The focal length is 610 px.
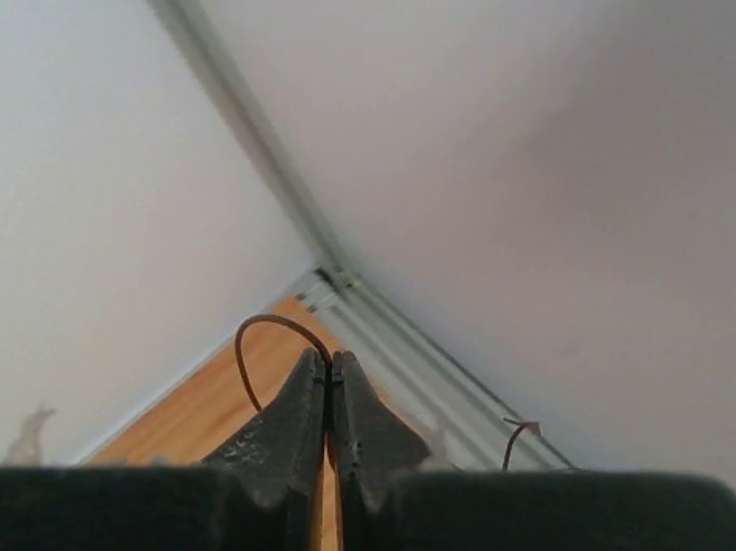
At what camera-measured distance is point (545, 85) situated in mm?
267

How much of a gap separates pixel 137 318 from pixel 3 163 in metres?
0.225

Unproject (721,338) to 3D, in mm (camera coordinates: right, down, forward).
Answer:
(161, 29, 285)

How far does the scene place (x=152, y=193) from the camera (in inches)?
24.89

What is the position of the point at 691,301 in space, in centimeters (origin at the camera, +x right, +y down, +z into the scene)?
(14.7, 1.2, 28.4)

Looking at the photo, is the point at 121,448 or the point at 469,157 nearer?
the point at 469,157

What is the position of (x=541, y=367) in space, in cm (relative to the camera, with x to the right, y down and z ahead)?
(13.3, 7.1, 47.5)

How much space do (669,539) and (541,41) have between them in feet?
0.823

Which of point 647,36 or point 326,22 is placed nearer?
point 647,36

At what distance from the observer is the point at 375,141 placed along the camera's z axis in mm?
444

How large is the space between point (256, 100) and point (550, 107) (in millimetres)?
397

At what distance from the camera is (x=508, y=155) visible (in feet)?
1.066

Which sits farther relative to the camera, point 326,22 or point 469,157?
point 326,22

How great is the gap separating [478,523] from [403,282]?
1.964ft

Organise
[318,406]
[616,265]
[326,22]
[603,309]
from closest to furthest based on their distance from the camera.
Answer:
[318,406]
[616,265]
[603,309]
[326,22]

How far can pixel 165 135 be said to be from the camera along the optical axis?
2.007ft

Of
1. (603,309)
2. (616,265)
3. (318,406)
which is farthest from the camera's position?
(603,309)

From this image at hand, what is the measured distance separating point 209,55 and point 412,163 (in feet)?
0.904

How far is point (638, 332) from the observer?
336mm

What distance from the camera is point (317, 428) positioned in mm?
96

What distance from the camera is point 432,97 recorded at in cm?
34.3

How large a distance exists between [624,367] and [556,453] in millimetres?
230

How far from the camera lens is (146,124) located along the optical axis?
59.5 centimetres
